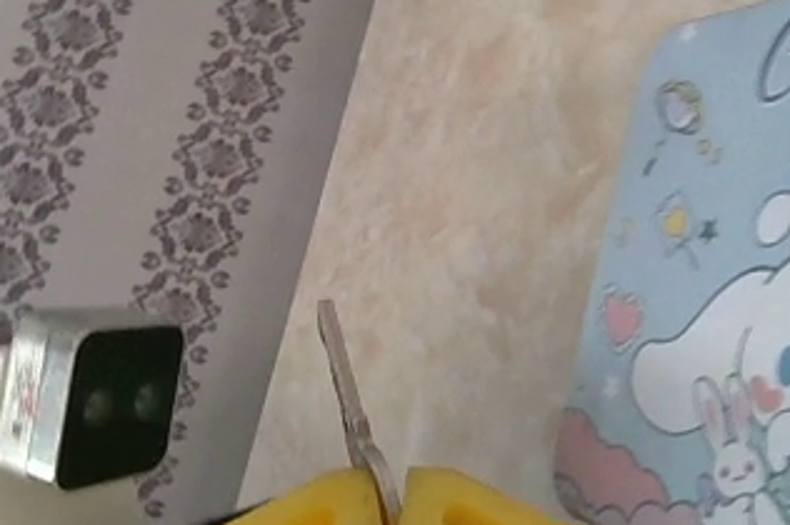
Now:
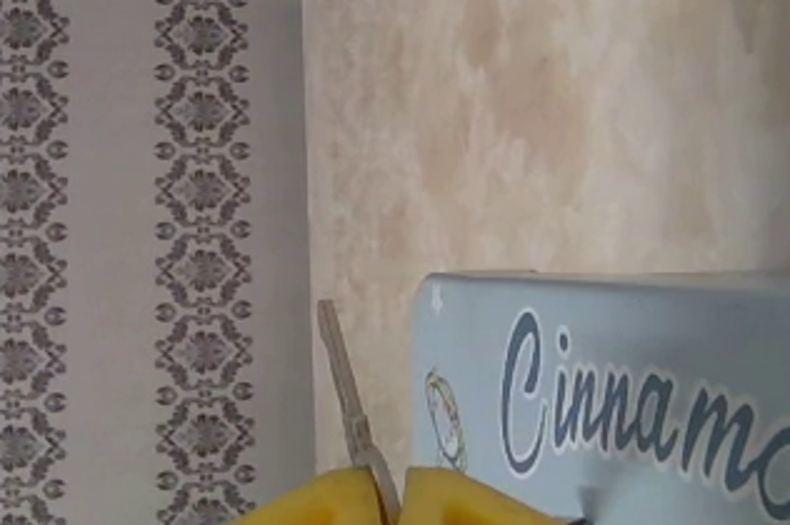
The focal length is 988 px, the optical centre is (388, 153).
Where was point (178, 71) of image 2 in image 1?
out of view
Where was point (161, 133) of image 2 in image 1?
out of view
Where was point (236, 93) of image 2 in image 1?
out of view
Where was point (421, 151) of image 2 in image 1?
out of view
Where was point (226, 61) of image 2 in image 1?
out of view
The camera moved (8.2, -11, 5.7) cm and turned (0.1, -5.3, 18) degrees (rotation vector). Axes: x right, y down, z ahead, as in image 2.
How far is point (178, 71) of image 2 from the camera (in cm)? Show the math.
Same point in image 1: out of view, so can't triangulate
Depth ~ 74.9 cm
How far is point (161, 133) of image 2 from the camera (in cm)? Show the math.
Same point in image 1: out of view, so can't triangulate
Depth ~ 73.9 cm
